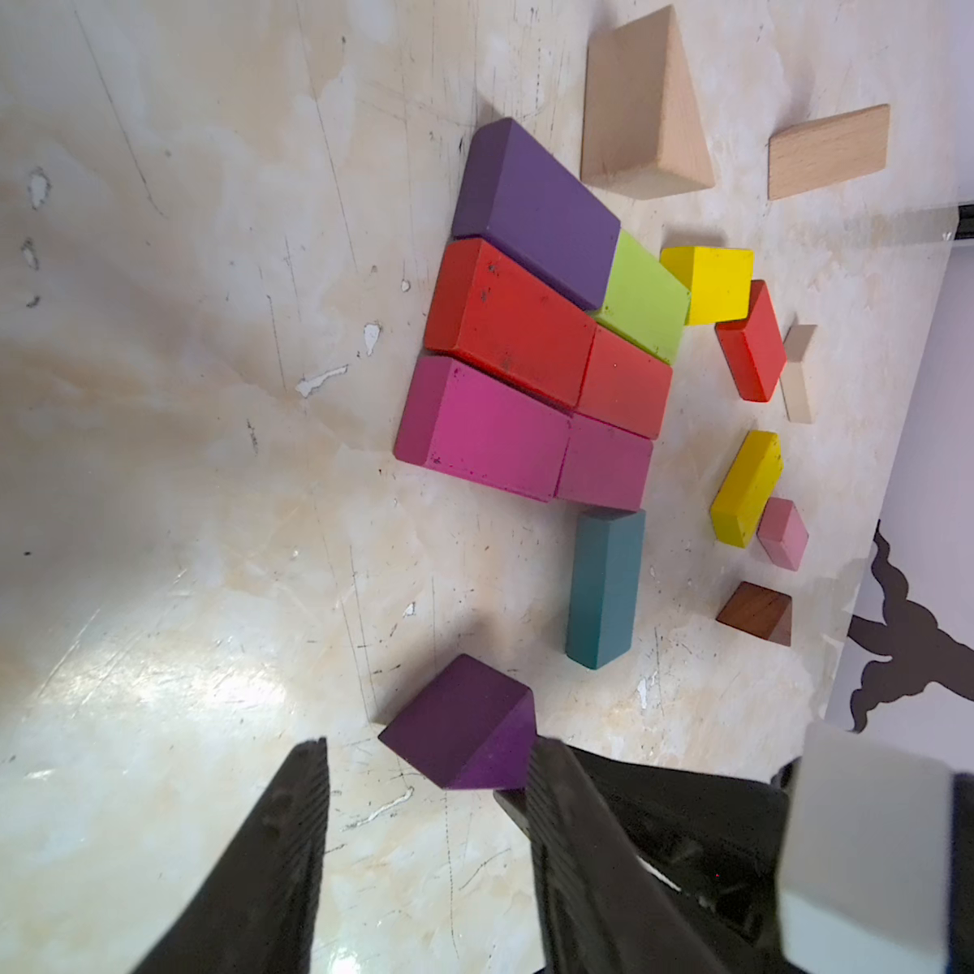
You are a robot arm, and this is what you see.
- How far ahead of the fingertips, in the direction they point, is the purple block at 526,204 in mm?
= 106
- Is the teal block at 607,553 positioned less than 180 millimeters from the arm's fingertips? Answer yes or no.
= yes
- Please give the horizontal and the vertical move that line up the jaws with the purple block at 526,204. (Unit: mm)
= 30 to the right, then 81 up
